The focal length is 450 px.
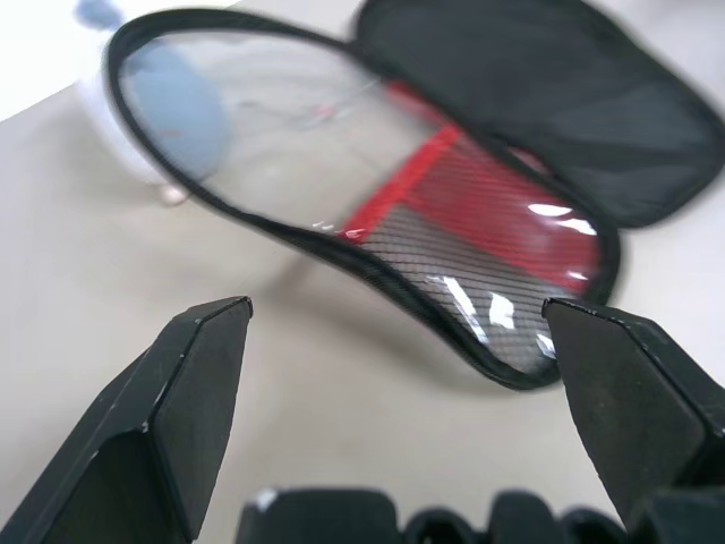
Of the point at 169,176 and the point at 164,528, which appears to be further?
the point at 169,176

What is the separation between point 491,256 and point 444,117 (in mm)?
98

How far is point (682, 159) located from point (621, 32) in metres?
0.120

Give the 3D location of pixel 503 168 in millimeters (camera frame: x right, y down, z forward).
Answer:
(75, -56, 236)

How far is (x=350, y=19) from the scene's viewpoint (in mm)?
313

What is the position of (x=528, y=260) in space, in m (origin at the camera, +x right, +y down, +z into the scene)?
(0.079, -0.007, 0.212)

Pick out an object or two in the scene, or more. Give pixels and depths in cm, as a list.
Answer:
- case [475, 239]: 20.9 cm

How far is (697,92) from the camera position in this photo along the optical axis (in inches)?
11.12

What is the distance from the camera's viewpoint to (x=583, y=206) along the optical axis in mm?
229

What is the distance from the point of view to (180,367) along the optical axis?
0.066 meters

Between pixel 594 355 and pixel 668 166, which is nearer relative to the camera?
pixel 594 355

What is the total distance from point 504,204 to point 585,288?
56 mm

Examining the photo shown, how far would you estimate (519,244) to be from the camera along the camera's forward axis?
8.46 inches

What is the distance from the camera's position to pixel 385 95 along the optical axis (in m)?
0.272

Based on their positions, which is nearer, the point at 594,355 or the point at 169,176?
the point at 594,355

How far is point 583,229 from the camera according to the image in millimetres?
225

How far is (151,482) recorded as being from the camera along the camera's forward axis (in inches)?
2.36
